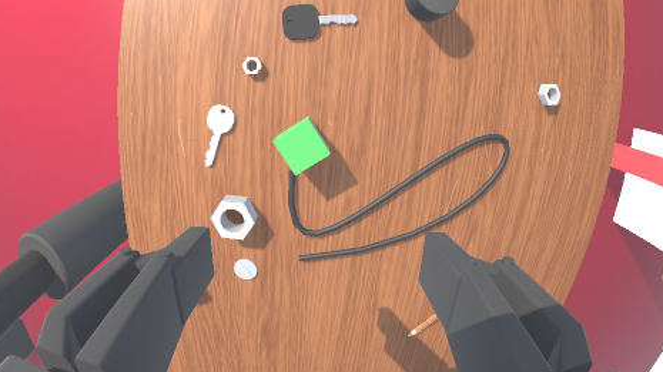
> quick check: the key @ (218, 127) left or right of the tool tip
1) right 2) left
2) left
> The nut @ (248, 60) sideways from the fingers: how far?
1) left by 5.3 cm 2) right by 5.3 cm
1) left by 5.3 cm
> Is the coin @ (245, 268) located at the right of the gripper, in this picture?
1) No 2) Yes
1) No
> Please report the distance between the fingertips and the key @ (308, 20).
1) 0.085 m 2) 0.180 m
2) 0.180 m
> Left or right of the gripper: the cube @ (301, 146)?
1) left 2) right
1) left
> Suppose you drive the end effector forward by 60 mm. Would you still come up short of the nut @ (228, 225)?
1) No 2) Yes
2) Yes
